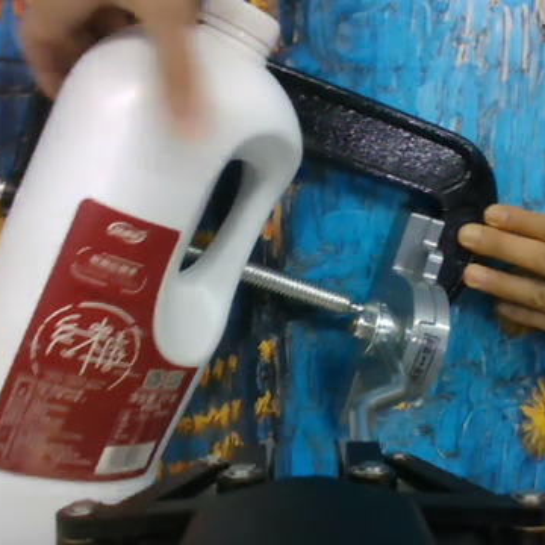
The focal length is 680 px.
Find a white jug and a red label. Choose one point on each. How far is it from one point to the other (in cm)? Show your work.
White jug: at (91, 288), depth ≈ 30.7 cm
Red label: at (80, 348), depth ≈ 31.4 cm
Gap in the image plane ≈ 2.9 cm
Depth gap = 31.4 − 30.7 = 0.7 cm
Distance = √(gap in the image plane² + depth gap²) = √(2.9² + 0.7²) = 3.0 cm
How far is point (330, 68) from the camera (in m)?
0.42
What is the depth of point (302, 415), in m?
0.46
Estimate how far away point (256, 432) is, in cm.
45.5
